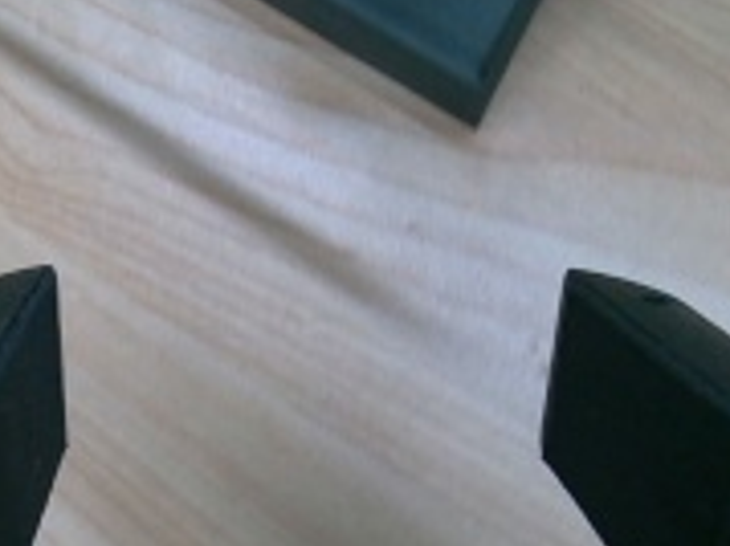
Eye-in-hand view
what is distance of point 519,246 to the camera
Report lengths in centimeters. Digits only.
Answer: 17.5
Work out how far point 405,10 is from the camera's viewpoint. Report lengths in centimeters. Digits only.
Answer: 17.3
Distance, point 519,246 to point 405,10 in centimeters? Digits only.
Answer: 5.0
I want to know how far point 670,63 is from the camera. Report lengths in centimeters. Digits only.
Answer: 19.2
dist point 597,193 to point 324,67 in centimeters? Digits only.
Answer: 6.0
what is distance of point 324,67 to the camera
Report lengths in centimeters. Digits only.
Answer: 18.4
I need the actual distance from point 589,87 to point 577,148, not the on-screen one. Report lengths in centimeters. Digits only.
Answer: 1.4
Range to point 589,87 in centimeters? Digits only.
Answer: 18.8
